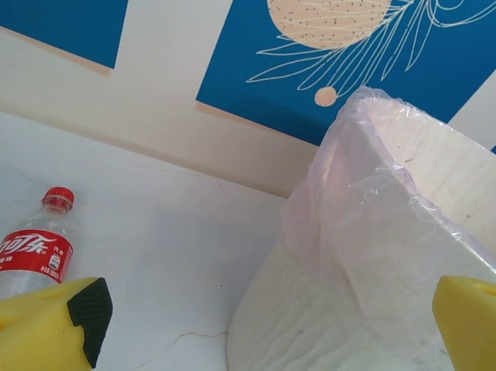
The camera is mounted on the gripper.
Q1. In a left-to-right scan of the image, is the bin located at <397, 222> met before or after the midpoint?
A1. after

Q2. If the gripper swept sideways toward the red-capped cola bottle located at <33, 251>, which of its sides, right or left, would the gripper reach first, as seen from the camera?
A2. right

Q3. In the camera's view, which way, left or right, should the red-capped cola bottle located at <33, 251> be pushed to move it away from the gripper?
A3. left

